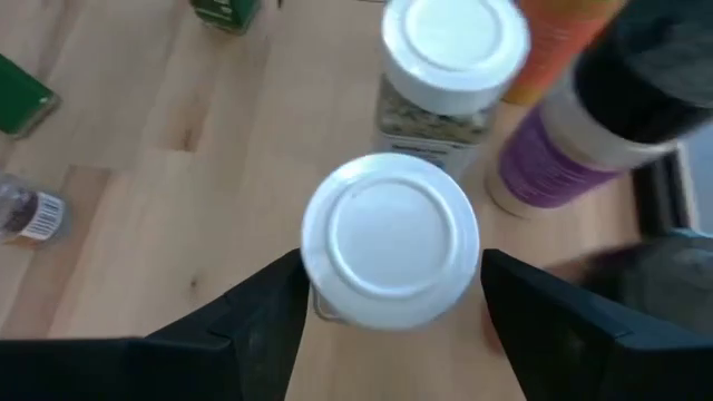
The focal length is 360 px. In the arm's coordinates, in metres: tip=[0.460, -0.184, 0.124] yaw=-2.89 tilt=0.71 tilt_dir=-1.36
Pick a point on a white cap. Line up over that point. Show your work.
White cap: pixel (392, 241)
Going straight down, the gripper lands at: (397, 263)
Gap right in the image ≈ -0.004 m
Gap up in the image ≈ 0.001 m
Image right, in the arm's axes = (cos(yaw), sin(yaw)) = (cos(-2.89), sin(-2.89)) = (-0.969, -0.249)
Image up, in the arm's axes = (-sin(yaw), cos(yaw)) = (0.249, -0.969)
Move = gap right * image right + gap up * image up = -0.004 * (-0.969, -0.249) + 0.001 * (0.249, -0.969) = (0.004, 0.000) m
New position = tip + move = (0.460, -0.184) + (0.004, 0.000) = (0.464, -0.184) m
Distance to move = sqrt(0.004^2 + 0.000^2) = 0.004 m
Lined up to begin with (within 0.02 m)? 0.004 < 0.02, so yes
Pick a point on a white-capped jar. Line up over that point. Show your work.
White-capped jar: pixel (457, 40)
Going straight down, the gripper lands at: (397, 263)
Gap right in the image ≈ 0.017 m
Gap up in the image ≈ 0.063 m
Image right, in the arm's axes = (cos(yaw), sin(yaw)) = (cos(-2.89), sin(-2.89)) = (-0.969, -0.249)
Image up, in the arm's axes = (-sin(yaw), cos(yaw)) = (0.249, -0.969)
Move = gap right * image right + gap up * image up = 0.017 * (-0.969, -0.249) + 0.063 * (0.249, -0.969) = (-0.001, -0.065) m
New position = tip + move = (0.460, -0.184) + (-0.001, -0.065) = (0.459, -0.249) m
Distance to move = sqrt((-0.001)^2 + (-0.065)^2) = 0.065 m
Lined up to begin with (within 0.02 m)? 0.065 >= 0.02, so no
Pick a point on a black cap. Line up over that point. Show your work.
Black cap: pixel (644, 66)
Going straight down, the gripper lands at: (397, 263)
Gap right in the image ≈ 0.069 m
Gap up in the image ≈ 0.052 m
Image right, in the arm's axes = (cos(yaw), sin(yaw)) = (cos(-2.89), sin(-2.89)) = (-0.969, -0.249)
Image up, in the arm's axes = (-sin(yaw), cos(yaw)) = (0.249, -0.969)
Move = gap right * image right + gap up * image up = 0.069 * (-0.969, -0.249) + 0.052 * (0.249, -0.969) = (-0.054, -0.068) m
New position = tip + move = (0.460, -0.184) + (-0.054, -0.068) = (0.406, -0.252) m
Distance to move = sqrt((-0.054)^2 + (-0.068)^2) = 0.087 m
Lined up to begin with (within 0.02 m)? 0.087 >= 0.02, so no
